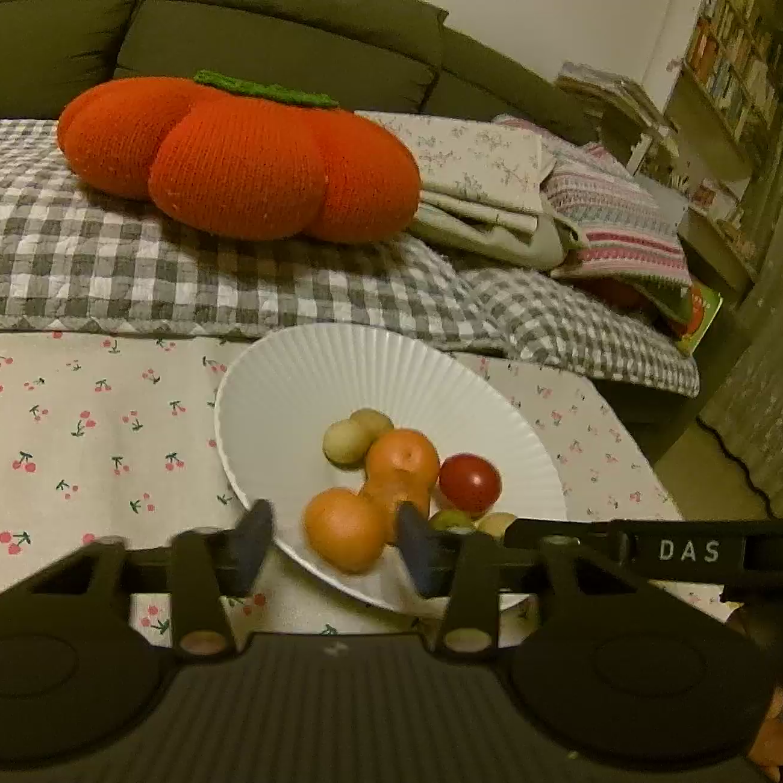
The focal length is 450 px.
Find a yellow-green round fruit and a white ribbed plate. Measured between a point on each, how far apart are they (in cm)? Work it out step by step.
Yellow-green round fruit: pixel (346, 441), depth ~ 24.8 cm
White ribbed plate: pixel (302, 379), depth ~ 27.5 cm
Difference in the image plane ~ 4.4 cm
Depth difference = 27.5 - 24.8 = 2.7 cm
Straight-line distance = sqrt(difference in the image plane**2 + depth difference**2) = sqrt(4.4**2 + 2.7**2) = 5.2 cm
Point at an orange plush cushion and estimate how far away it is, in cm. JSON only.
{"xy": [235, 167], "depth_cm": 26.4}
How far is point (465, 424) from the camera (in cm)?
30.1
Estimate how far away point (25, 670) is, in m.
0.044
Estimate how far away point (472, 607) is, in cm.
7.1
